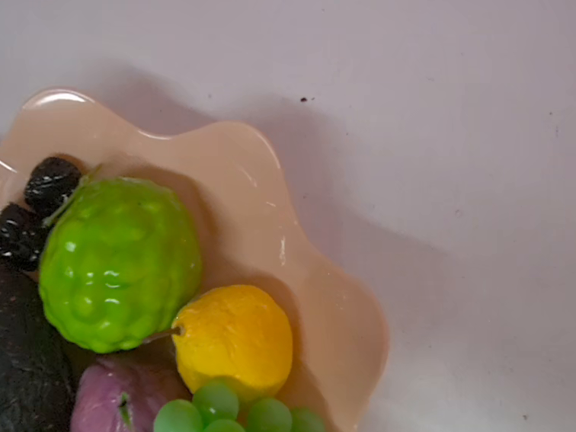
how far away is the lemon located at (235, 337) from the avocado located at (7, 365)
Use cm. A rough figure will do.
10cm
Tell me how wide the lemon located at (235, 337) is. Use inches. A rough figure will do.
2in
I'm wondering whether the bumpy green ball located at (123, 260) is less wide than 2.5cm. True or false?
false
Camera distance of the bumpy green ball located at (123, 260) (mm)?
205mm
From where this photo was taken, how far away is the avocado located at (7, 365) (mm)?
217mm
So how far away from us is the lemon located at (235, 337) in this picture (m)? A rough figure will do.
0.21m
